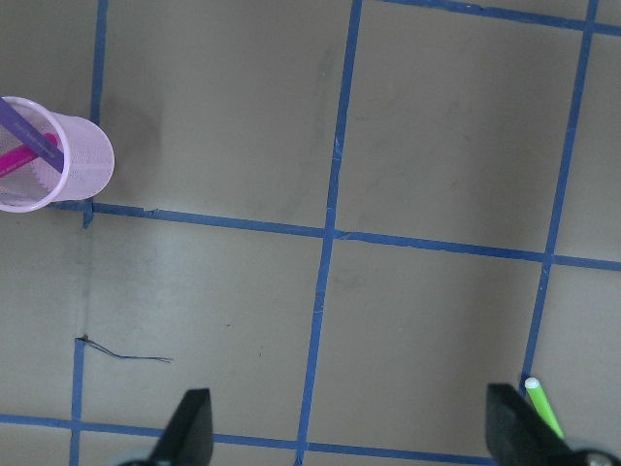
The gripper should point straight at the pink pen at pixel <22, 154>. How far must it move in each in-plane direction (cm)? Left 25.8 centimetres, up 10.2 centimetres.
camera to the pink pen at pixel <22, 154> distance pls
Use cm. 37.8 centimetres.
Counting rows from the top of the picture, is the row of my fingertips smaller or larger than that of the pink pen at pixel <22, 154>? Larger.
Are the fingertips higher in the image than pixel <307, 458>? Yes.
